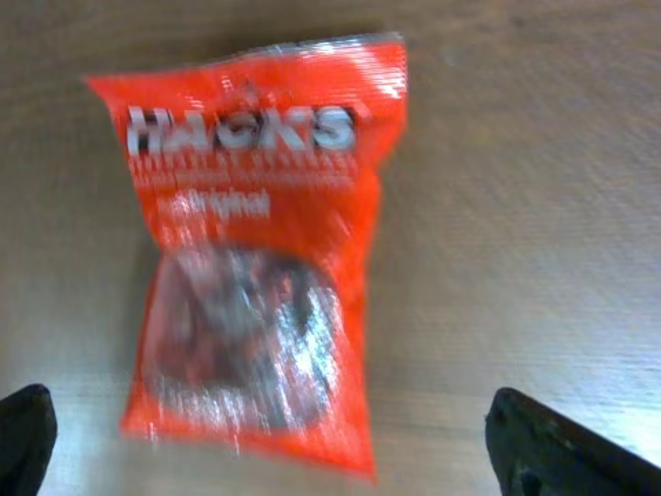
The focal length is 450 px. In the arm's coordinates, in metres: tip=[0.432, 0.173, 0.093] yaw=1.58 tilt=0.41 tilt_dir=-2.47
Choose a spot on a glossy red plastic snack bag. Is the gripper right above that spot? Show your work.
Glossy red plastic snack bag: at (259, 132)
Where the gripper would land: (324, 316)
Offset right in the picture ≈ -0.023 m
Offset up in the picture ≈ 0.068 m
Picture right, in the arm's axes = (cos(yaw), sin(yaw)) = (cos(1.58), sin(1.58)) = (-0.009, 1.000)
Picture up, in the arm's axes = (-sin(yaw), cos(yaw)) = (-1.000, -0.009)
Move = offset right * picture right + offset up * picture up = -0.023 * (-0.009, 1.000) + 0.068 * (-1.000, -0.009) = (-0.068, -0.024) m
Goal = tip + move = (0.432, 0.173) + (-0.068, -0.024) = (0.364, 0.149) m
Distance to move = sqrt((-0.068)^2 + (-0.024)^2) = 0.072 m
Lined up (within 0.02 m)? 0.072 >= 0.02, so no
